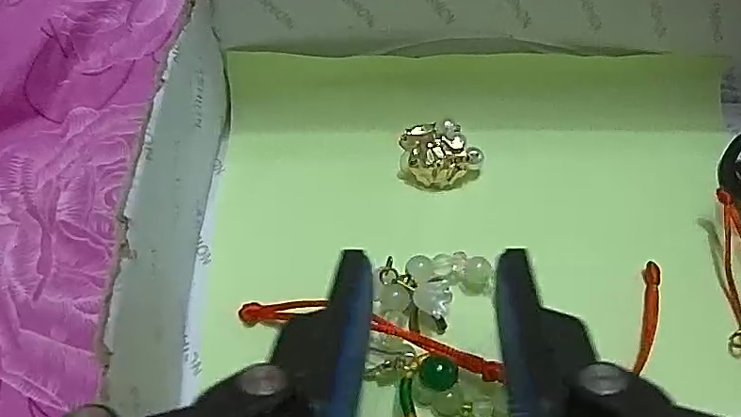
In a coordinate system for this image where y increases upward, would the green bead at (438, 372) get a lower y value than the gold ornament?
yes
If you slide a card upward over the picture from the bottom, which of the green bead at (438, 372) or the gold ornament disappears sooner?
the green bead
